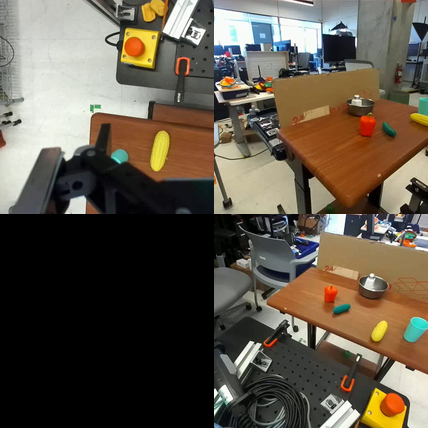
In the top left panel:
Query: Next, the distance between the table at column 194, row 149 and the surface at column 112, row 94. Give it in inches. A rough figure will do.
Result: Estimated: 37 in.
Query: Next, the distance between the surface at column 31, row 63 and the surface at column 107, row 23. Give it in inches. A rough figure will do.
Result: Estimated: 24 in.
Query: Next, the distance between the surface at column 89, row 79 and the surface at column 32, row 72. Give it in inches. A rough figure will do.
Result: Estimated: 17 in.
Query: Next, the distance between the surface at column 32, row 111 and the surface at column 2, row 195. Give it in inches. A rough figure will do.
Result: Estimated: 30 in.
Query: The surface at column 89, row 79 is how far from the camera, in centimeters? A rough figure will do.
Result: Approximately 141 cm.
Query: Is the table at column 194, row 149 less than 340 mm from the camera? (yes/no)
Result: no
